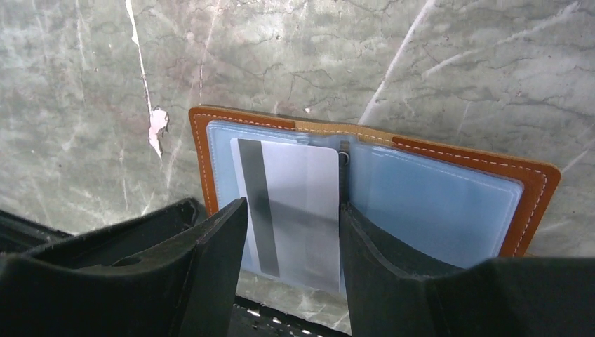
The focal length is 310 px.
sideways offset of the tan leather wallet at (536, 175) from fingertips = 0.09 metres to the right
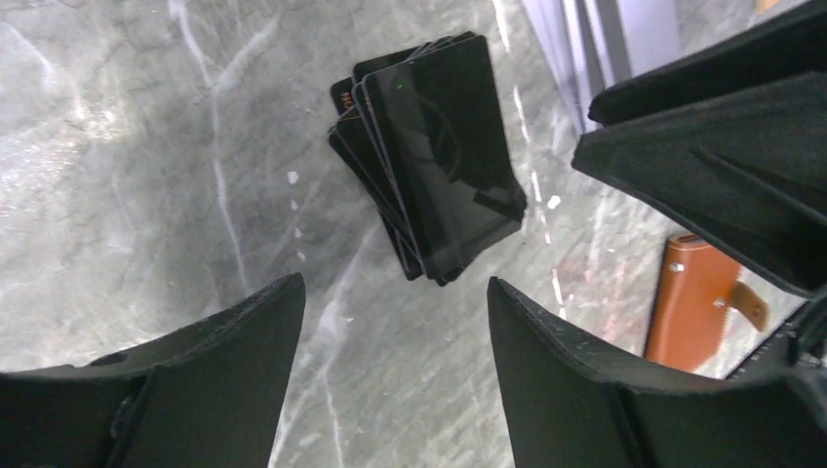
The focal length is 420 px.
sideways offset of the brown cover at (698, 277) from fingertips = 0.19 metres to the right
